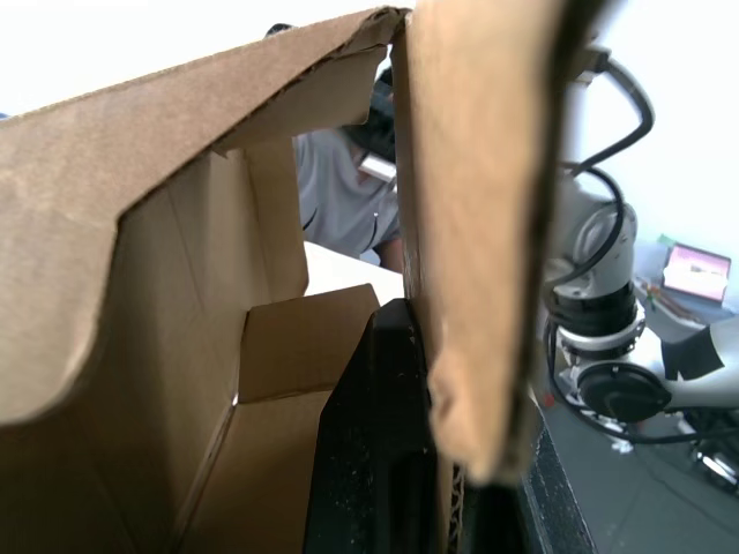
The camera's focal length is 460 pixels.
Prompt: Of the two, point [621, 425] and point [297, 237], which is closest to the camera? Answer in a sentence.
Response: Point [297, 237] is closer.

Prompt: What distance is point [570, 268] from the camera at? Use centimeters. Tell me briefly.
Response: Approximately 29.5 cm.

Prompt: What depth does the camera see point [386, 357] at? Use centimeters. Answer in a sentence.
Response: I'd estimate 7.1 cm.

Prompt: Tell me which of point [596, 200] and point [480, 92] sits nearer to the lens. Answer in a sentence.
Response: Point [480, 92] sits closer.

